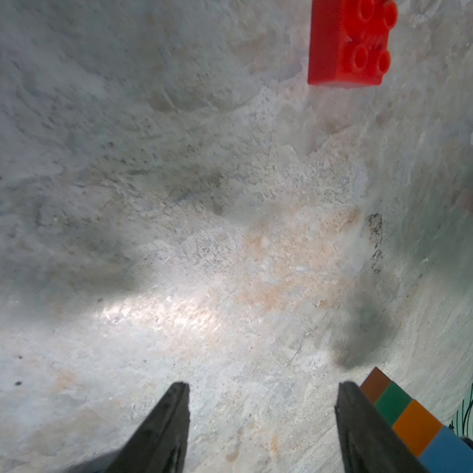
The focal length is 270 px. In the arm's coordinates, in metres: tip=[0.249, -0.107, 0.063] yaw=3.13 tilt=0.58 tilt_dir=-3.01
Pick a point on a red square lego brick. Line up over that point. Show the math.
Red square lego brick: pixel (350, 58)
Spot straight below the gripper: (204, 308)
Gap right in the picture ≈ 0.065 m
Gap up in the picture ≈ 0.108 m
Picture right, in the arm's axes = (cos(yaw), sin(yaw)) = (cos(3.13), sin(3.13)) = (-1.000, 0.012)
Picture up, in the arm's axes = (-sin(yaw), cos(yaw)) = (-0.012, -1.000)
Move = gap right × picture right + gap up × picture up = 0.065 × (-1.000, 0.012) + 0.108 × (-0.012, -1.000) = (-0.066, -0.107) m
Goal = tip + move = (0.249, -0.107) + (-0.066, -0.107) = (0.183, -0.214) m
Distance to move = √((-0.066)² + (-0.107)²) = 0.126 m
Lined up before the move (within 0.02 m)? 0.126 ≥ 0.02, so no
